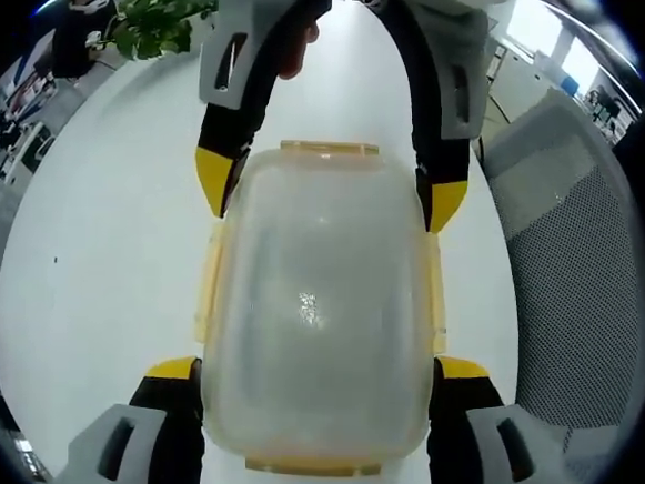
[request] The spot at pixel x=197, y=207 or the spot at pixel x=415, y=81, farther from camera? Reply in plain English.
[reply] The spot at pixel x=197, y=207 is deeper.
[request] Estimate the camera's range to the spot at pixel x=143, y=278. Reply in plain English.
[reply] Roughly 170 mm from the viewpoint.
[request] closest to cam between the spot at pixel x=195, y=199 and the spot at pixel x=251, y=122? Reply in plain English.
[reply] The spot at pixel x=251, y=122 is the nearer one.
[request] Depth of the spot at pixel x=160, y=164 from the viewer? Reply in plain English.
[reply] Somewhere near 226 mm.
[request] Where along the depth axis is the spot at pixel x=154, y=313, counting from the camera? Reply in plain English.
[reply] 158 mm.
